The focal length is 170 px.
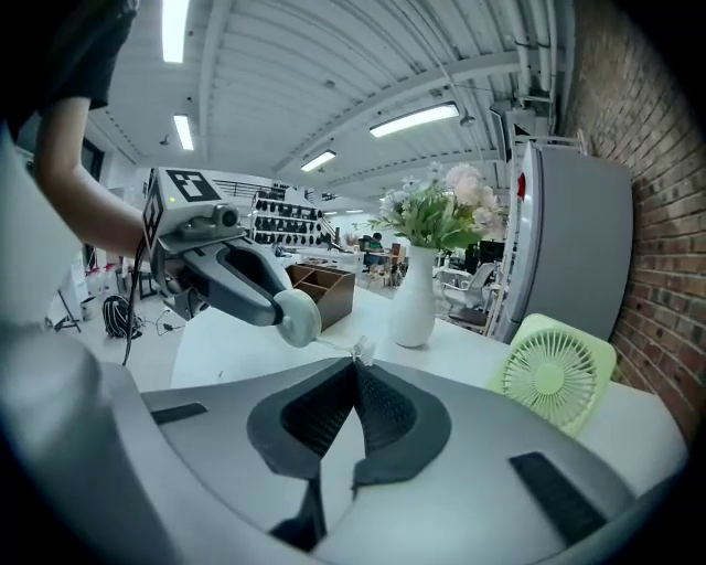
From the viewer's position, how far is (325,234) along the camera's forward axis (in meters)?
5.287

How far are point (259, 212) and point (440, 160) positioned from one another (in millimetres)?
4494

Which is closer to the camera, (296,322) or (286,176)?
(296,322)

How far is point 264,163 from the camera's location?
3724 mm

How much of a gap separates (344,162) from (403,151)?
146.1cm

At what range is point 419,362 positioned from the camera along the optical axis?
0.276m

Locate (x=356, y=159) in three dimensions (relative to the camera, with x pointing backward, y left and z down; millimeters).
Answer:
(-3435, -35, -2748)

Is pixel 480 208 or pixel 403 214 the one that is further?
pixel 403 214

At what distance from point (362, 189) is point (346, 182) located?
46.2 cm

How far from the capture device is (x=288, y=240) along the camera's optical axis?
4622 mm

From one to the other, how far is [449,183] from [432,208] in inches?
1.98

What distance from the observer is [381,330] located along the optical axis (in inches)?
15.21

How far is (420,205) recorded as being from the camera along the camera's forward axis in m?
0.272

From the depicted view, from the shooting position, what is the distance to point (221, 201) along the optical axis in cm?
14.8

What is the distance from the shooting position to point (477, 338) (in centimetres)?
35.6

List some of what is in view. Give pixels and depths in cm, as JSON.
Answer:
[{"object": "case", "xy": [296, 317], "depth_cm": 12.6}]

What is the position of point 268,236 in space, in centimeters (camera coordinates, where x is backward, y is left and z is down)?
(-425.3, 238.7, -112.5)

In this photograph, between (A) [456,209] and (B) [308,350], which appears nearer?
(A) [456,209]
